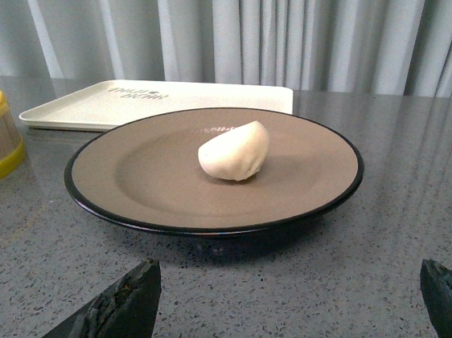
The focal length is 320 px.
### How far forward, along the gripper's axis, is the yellow-rimmed wooden steamer basket seen at x=11, y=142 from the tips of the jaws (mm)? No need to be exact. Use a full sentence.
Ignoring sideways offset, the yellow-rimmed wooden steamer basket seen at x=11, y=142 is ahead of the fingertips along the gripper's pointing direction by 237 mm.

### Figure out the distance from the fingertips to the beige plate seen at x=138, y=177. [mm] No need to be exact. Use a full sentence.
Measured at the fingertips, my distance to the beige plate seen at x=138, y=177 is 196 mm.

### To center the gripper on the yellow-rimmed wooden steamer basket seen at x=11, y=142, go left or right? Use a full sentence.
Compared with the jaws, the yellow-rimmed wooden steamer basket seen at x=11, y=142 is off to the left.

